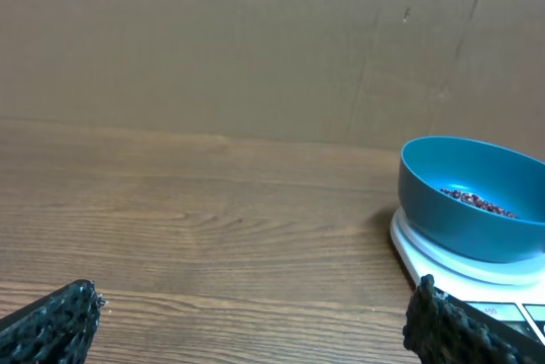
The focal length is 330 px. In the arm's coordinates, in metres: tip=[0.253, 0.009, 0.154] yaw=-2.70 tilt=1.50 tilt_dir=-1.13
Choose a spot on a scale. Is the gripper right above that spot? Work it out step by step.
Scale: at (523, 292)
Spot straight below the gripper: below the picture
Offset right in the picture ≈ 0.255 m
Offset up in the picture ≈ 0.142 m
Picture right, in the arm's axes = (cos(yaw), sin(yaw)) = (cos(-2.70), sin(-2.70)) = (-0.904, -0.427)
Picture up, in the arm's axes = (-sin(yaw), cos(yaw)) = (0.427, -0.904)
Move = offset right × picture right + offset up × picture up = 0.255 × (-0.904, -0.427) + 0.142 × (0.427, -0.904) = (-0.170, -0.237) m
New position = tip + move = (0.253, 0.009) + (-0.170, -0.237) = (0.083, -0.228) m
Length of the move = √((-0.170)² + (-0.237)²) = 0.292 m
Lined up (within 0.02 m)? 0.292 ≥ 0.02, so no
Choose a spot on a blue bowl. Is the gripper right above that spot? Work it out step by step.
Blue bowl: at (469, 166)
Spot straight below the gripper: below the picture
Offset right in the picture ≈ 0.264 m
Offset up in the picture ≈ 0.288 m
Picture right, in the arm's axes = (cos(yaw), sin(yaw)) = (cos(-2.70), sin(-2.70)) = (-0.904, -0.427)
Picture up, in the arm's axes = (-sin(yaw), cos(yaw)) = (0.427, -0.904)
Move = offset right × picture right + offset up × picture up = 0.264 × (-0.904, -0.427) + 0.288 × (0.427, -0.904) = (-0.116, -0.373) m
New position = tip + move = (0.253, 0.009) + (-0.116, -0.373) = (0.137, -0.364) m
Length of the move = √((-0.116)² + (-0.373)²) = 0.391 m
Lined up (within 0.02 m)? 0.391 ≥ 0.02, so no
